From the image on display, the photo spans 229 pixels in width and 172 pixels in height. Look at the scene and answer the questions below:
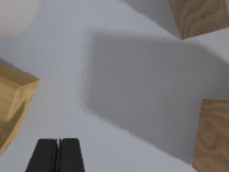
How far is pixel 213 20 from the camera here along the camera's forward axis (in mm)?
104

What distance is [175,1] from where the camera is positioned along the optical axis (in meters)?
0.124

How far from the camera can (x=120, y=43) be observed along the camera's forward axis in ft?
0.423

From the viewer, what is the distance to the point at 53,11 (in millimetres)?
118

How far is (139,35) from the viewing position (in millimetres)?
131

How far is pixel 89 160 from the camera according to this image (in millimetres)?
133

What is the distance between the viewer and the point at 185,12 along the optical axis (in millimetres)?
121

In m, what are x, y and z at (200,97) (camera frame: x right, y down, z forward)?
(0.055, 0.007, 0.144)

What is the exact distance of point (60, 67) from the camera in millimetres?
122

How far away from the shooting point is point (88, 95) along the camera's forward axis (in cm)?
12.8
